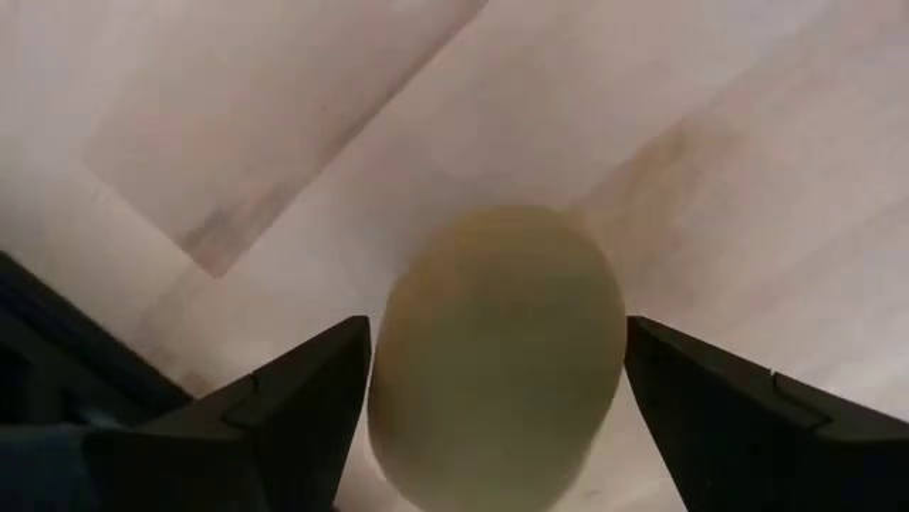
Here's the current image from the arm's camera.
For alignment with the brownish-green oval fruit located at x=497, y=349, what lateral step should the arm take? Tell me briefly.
Roughly 0.2 cm left for the brownish-green oval fruit located at x=497, y=349.
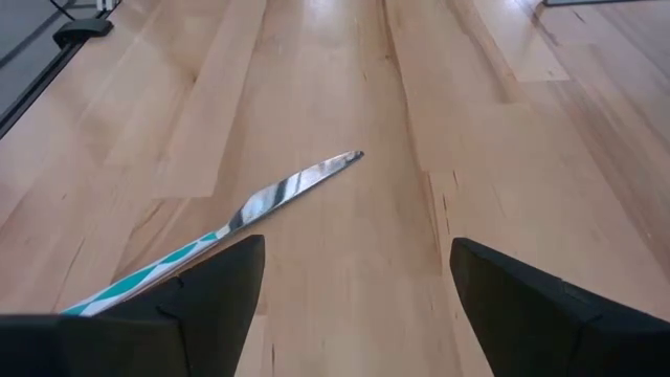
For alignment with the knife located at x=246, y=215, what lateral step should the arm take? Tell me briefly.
Roughly 6.4 cm left for the knife located at x=246, y=215.
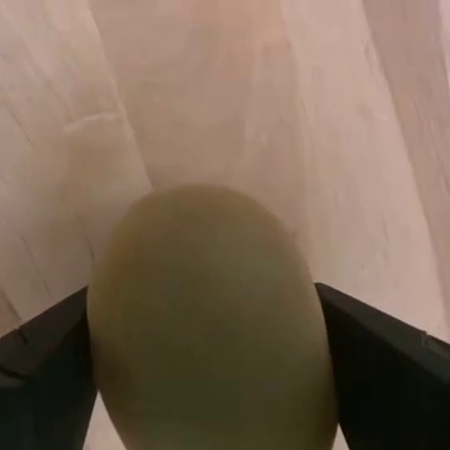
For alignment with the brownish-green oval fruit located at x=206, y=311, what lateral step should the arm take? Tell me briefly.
Roughly 0.5 cm left for the brownish-green oval fruit located at x=206, y=311.
